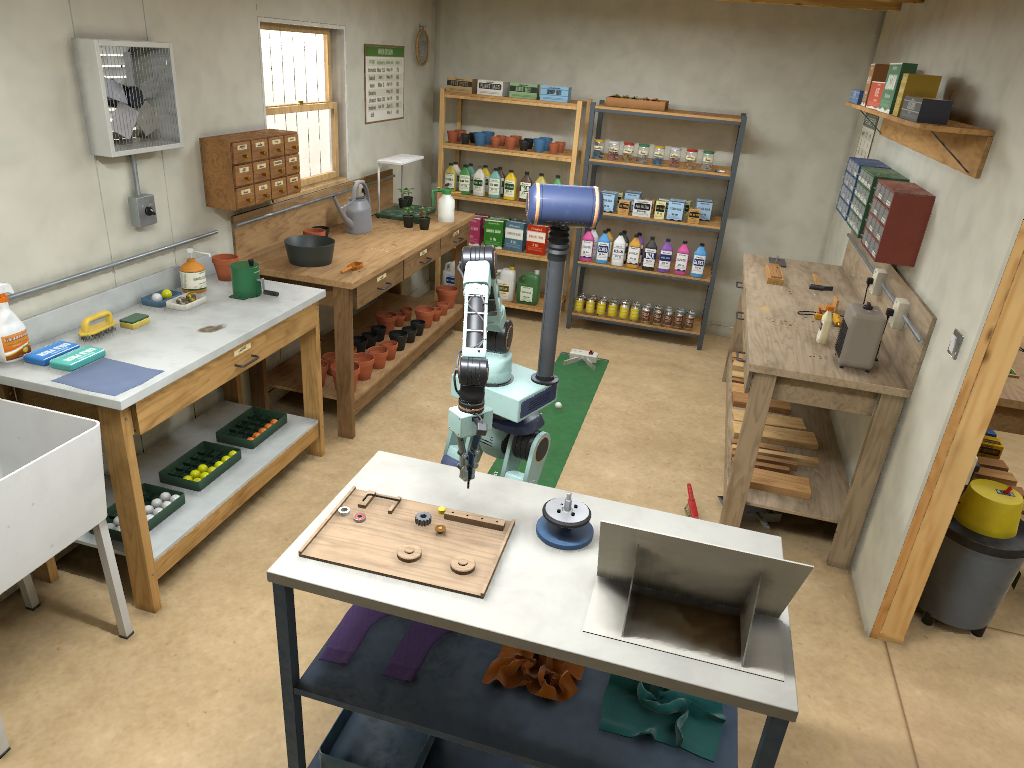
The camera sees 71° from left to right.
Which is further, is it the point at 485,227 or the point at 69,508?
the point at 485,227

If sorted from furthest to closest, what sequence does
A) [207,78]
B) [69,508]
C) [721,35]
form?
[721,35] > [207,78] > [69,508]

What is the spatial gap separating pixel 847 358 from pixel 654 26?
332.0cm

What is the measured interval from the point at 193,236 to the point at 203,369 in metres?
0.99

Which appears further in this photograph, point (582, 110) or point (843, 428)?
point (582, 110)

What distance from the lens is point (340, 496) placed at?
77.09 inches

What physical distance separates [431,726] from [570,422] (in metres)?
2.69

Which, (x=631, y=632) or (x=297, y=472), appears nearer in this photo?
(x=631, y=632)

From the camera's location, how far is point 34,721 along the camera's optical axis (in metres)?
2.23

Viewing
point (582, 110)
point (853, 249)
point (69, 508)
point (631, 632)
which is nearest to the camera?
point (631, 632)

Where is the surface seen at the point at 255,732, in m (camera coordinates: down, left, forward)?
(1.091, 0.803, 2.256)

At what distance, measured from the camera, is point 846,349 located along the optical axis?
293.2cm

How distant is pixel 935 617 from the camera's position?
2.88m

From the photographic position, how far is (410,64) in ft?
17.25

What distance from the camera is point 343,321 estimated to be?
144.16 inches

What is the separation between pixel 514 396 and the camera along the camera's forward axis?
7.155ft

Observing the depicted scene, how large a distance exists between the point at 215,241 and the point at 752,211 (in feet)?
12.63

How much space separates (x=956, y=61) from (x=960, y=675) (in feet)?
8.14

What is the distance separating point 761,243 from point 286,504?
4.02 m

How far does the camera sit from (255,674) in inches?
96.81

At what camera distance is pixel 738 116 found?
511.3 centimetres

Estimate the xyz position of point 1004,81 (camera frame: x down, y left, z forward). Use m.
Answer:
(-1.034, -1.683, 2.462)

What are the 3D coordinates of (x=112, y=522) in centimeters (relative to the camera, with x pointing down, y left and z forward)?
(53.2, 153.4, 276.6)
